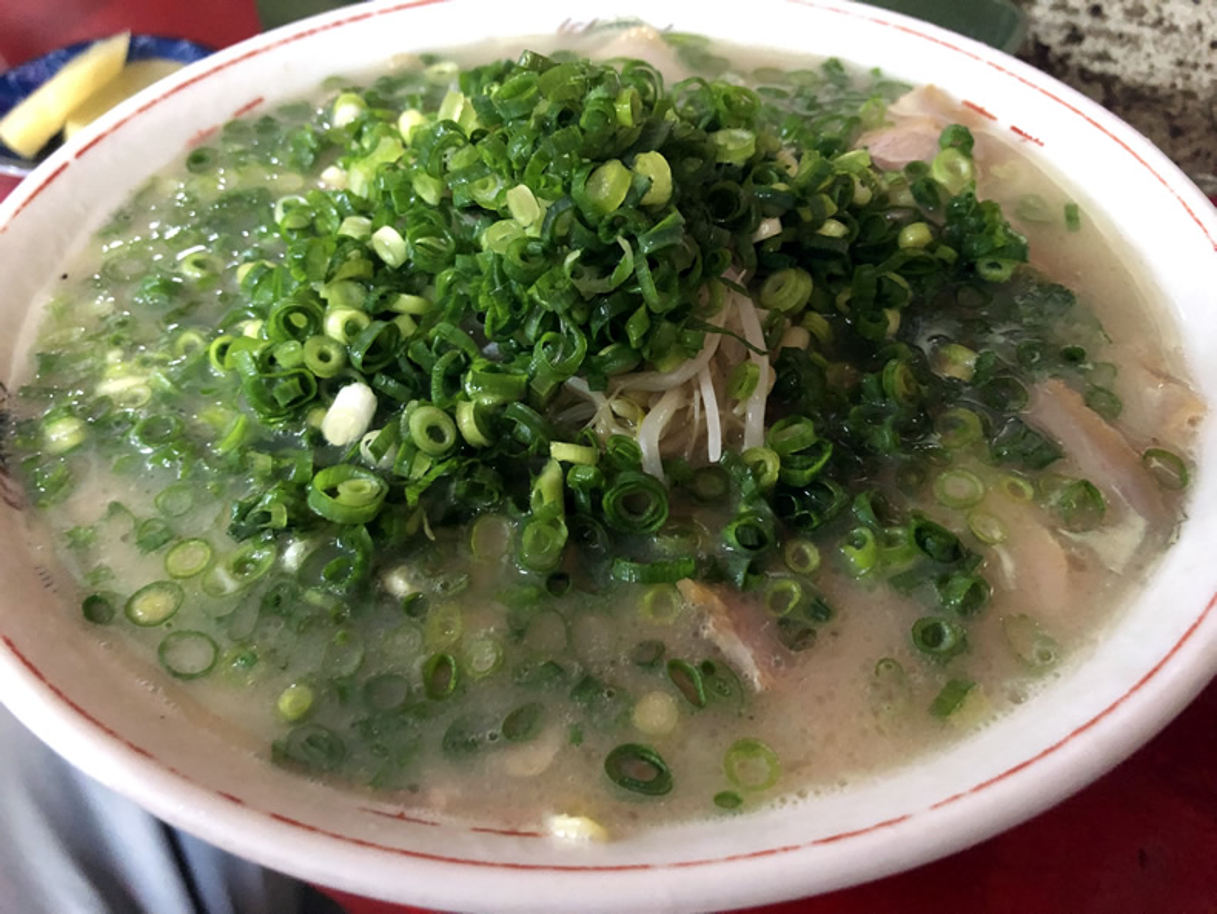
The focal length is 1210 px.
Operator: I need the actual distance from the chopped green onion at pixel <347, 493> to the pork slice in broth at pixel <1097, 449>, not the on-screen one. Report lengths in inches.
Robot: 4.3
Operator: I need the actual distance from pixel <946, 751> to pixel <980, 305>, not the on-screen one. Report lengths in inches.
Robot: 3.2
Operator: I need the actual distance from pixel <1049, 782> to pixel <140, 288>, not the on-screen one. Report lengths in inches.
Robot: 6.4
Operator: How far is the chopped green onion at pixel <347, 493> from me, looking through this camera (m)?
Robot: 0.167
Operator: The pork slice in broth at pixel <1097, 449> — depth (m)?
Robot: 0.178
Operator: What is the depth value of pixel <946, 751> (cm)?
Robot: 15.2
